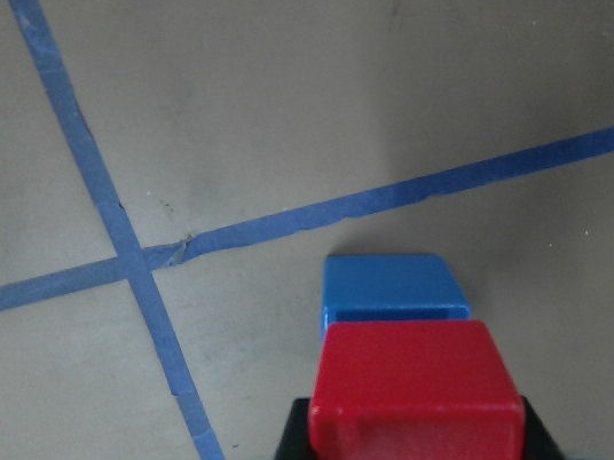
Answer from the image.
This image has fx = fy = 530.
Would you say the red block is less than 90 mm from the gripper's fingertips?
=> Yes
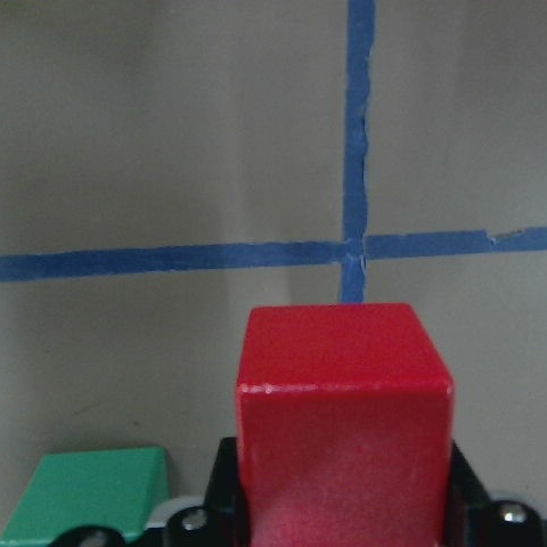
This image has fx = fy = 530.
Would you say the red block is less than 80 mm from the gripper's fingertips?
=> Yes
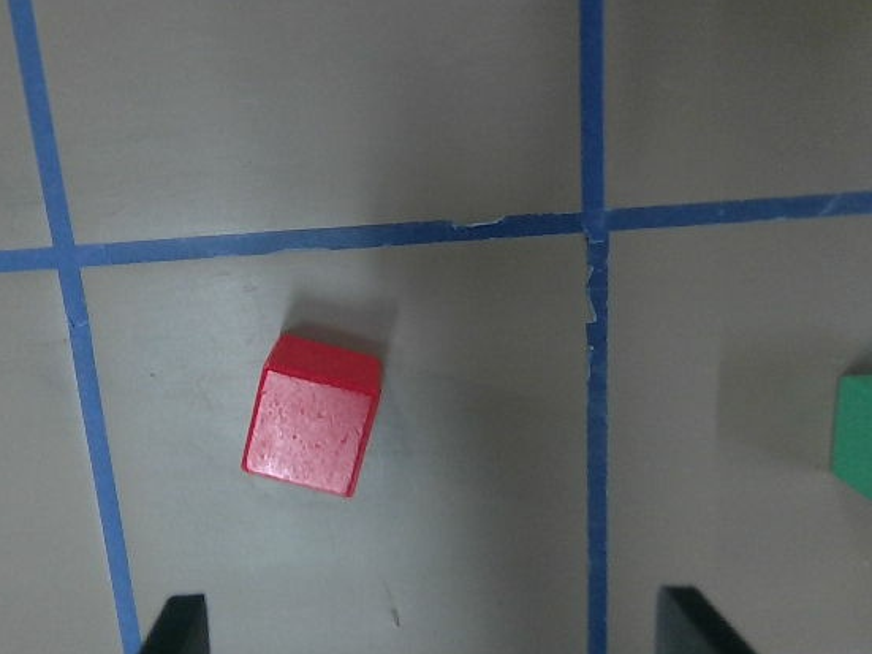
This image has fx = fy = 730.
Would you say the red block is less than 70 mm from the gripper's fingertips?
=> No
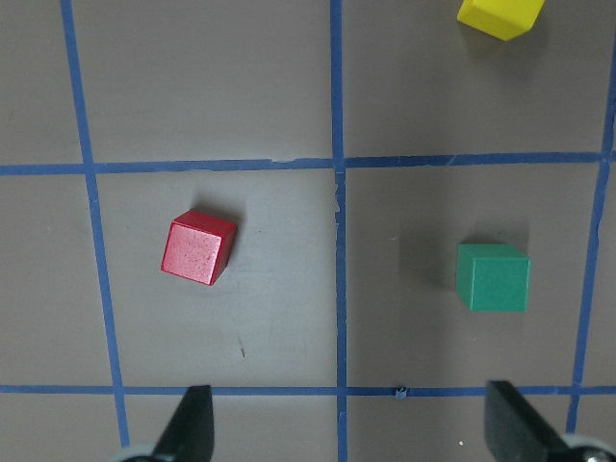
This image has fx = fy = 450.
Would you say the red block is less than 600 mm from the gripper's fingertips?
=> Yes
